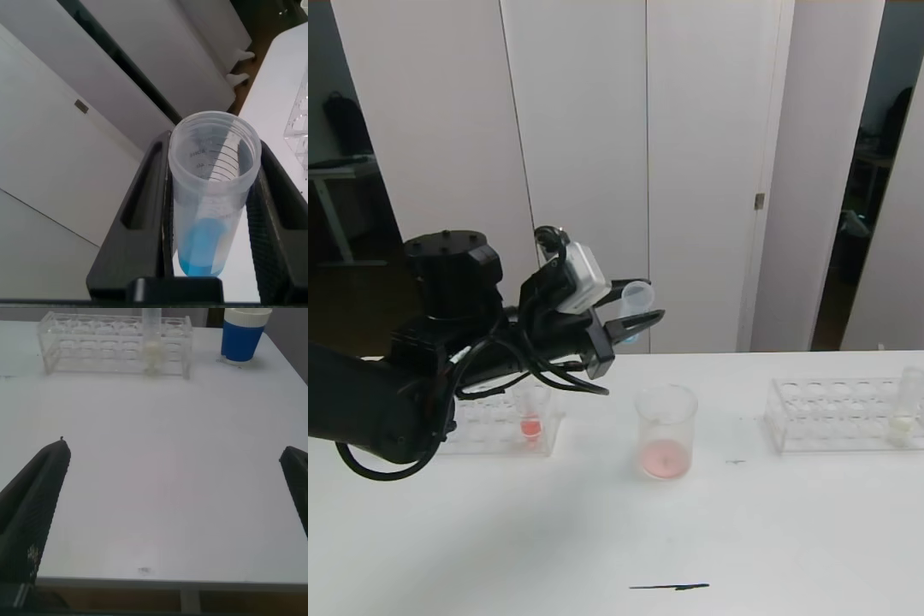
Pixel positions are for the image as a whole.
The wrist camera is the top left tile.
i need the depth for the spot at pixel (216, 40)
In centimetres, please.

roughly 207.1 centimetres

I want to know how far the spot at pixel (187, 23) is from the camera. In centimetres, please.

roughly 166.1 centimetres

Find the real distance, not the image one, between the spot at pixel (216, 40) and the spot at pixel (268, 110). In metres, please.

roughly 1.766 metres

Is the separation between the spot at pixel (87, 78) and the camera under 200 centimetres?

yes

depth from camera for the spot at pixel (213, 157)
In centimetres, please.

roughly 11.7 centimetres

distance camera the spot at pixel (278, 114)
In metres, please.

roughly 0.481 metres

